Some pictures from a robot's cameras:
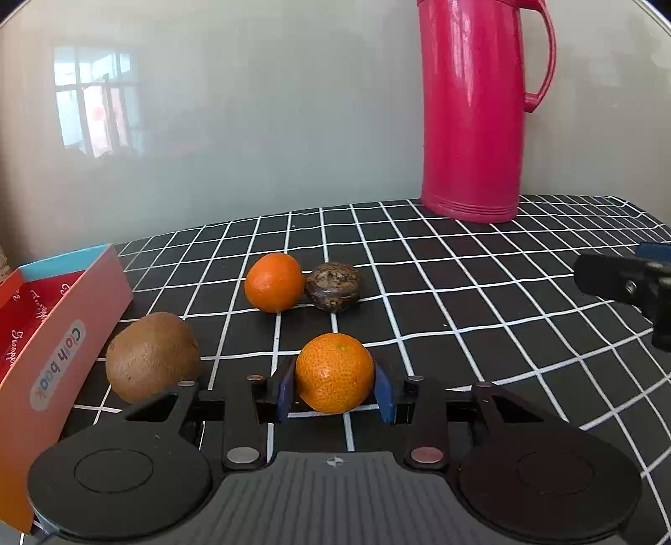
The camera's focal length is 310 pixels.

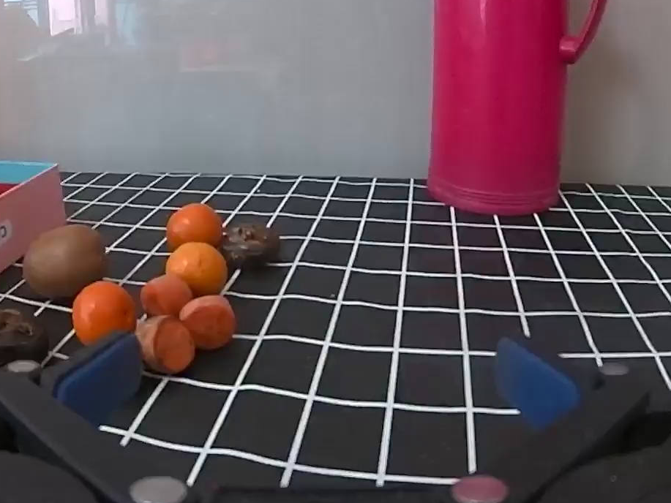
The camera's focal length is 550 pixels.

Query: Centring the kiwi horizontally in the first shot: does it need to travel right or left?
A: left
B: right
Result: B: right
